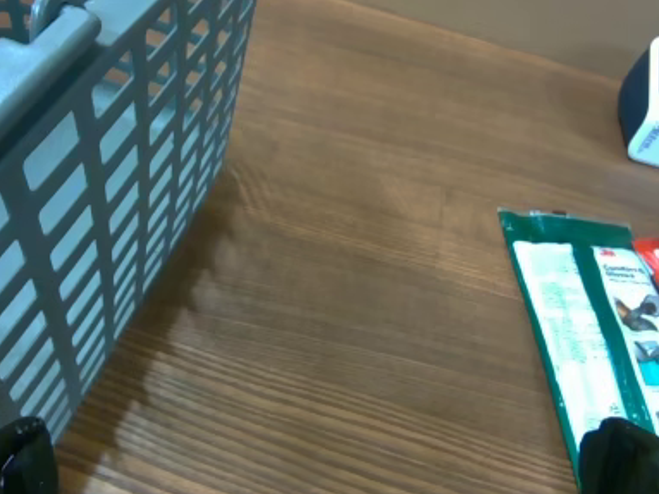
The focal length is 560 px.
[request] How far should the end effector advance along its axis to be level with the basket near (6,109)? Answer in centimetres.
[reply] 6.1 centimetres.
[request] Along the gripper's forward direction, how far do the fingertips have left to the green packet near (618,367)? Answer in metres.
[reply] 0.275 metres.
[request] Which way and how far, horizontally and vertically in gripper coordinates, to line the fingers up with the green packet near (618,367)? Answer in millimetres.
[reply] Right: 225 millimetres and down: 198 millimetres.
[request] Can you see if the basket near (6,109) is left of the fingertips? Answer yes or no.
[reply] Yes.
